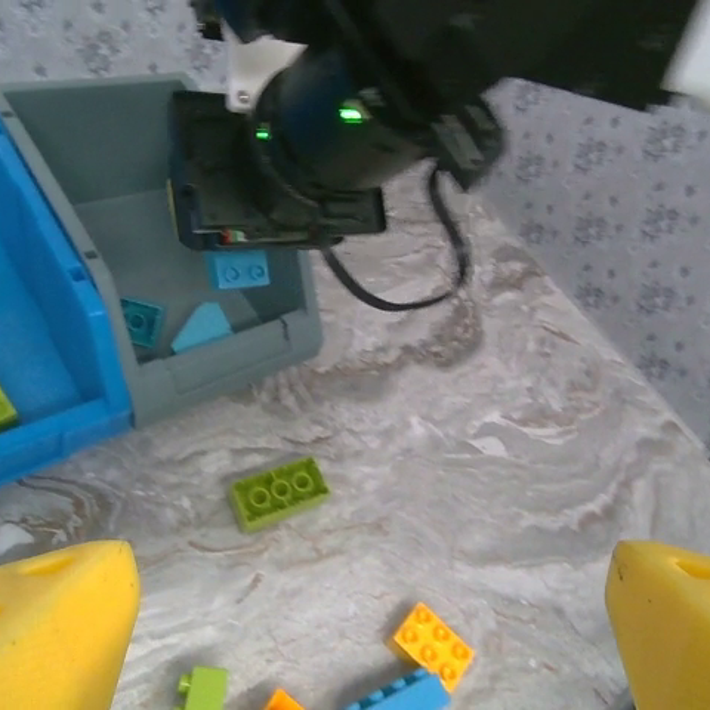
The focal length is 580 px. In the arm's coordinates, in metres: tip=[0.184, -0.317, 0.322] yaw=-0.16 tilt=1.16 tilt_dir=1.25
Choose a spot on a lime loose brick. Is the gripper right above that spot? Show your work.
Lime loose brick: at (277, 493)
Going straight down, the gripper lands: below the picture
Offset right in the picture ≈ 0.034 m
Offset up in the picture ≈ 0.152 m
Picture right, in the arm's axes = (cos(yaw), sin(yaw)) = (cos(-0.16), sin(-0.16)) = (0.987, -0.159)
Picture up, in the arm's axes = (-sin(yaw), cos(yaw)) = (0.159, 0.987)
Move = offset right · picture right + offset up · picture up = 0.034 · (0.987, -0.159) + 0.152 · (0.159, 0.987) = (0.058, 0.145) m
Target = tip + move = (0.184, -0.317) + (0.058, 0.145) = (0.242, -0.172) m
Distance to move = √(0.058² + 0.145²) = 0.156 m
Lined up (within 0.02 m)? 0.156 ≥ 0.02, so no
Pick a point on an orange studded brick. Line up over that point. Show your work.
Orange studded brick: at (432, 644)
Going straight down, the gripper lands: below the picture
Offset right in the picture ≈ 0.144 m
Offset up in the picture ≈ 0.062 m
Picture right, in the arm's axes = (cos(yaw), sin(yaw)) = (cos(-0.16), sin(-0.16)) = (0.987, -0.159)
Picture up, in the arm's axes = (-sin(yaw), cos(yaw)) = (0.159, 0.987)
Move = offset right · picture right + offset up · picture up = 0.144 · (0.987, -0.159) + 0.062 · (0.159, 0.987) = (0.152, 0.038) m
Target = tip + move = (0.184, -0.317) + (0.152, 0.038) = (0.336, -0.279) m
Distance to move = √(0.152² + 0.038²) = 0.157 m
Lined up before moving (within 0.02 m)? 0.157 ≥ 0.02, so no
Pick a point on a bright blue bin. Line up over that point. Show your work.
Bright blue bin: at (30, 281)
Going straight down, the gripper lands: below the picture
Offset right in the picture ≈ -0.169 m
Offset up in the picture ≈ 0.276 m
Picture right, in the arm's axes = (cos(yaw), sin(yaw)) = (cos(-0.16), sin(-0.16)) = (0.987, -0.159)
Picture up, in the arm's axes = (-sin(yaw), cos(yaw)) = (0.159, 0.987)
Move = offset right · picture right + offset up · picture up = -0.169 · (0.987, -0.159) + 0.276 · (0.159, 0.987) = (-0.123, 0.299) m
Target = tip + move = (0.184, -0.317) + (-0.123, 0.299) = (0.061, -0.018) m
Distance to move = √((-0.123)² + 0.299²) = 0.323 m
Lined up before moving (within 0.02 m)? 0.323 ≥ 0.02, so no
